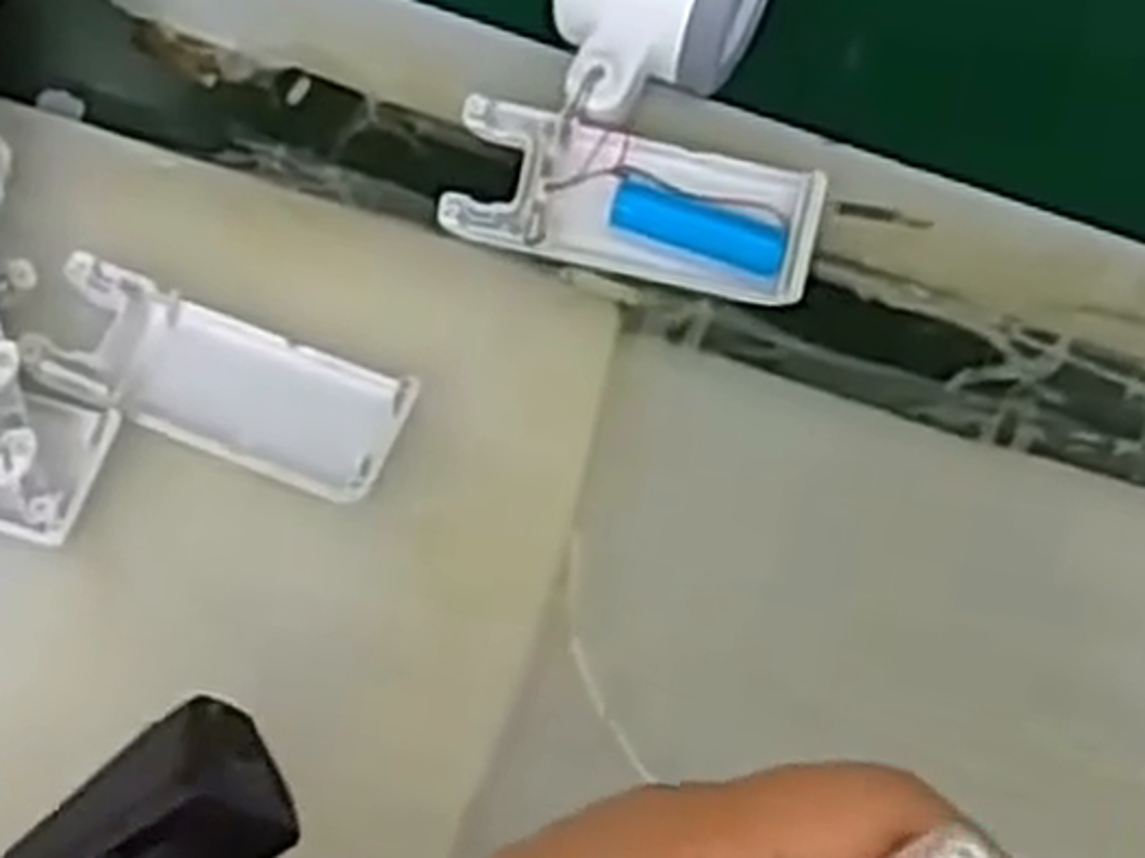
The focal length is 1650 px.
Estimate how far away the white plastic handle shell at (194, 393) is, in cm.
45.1
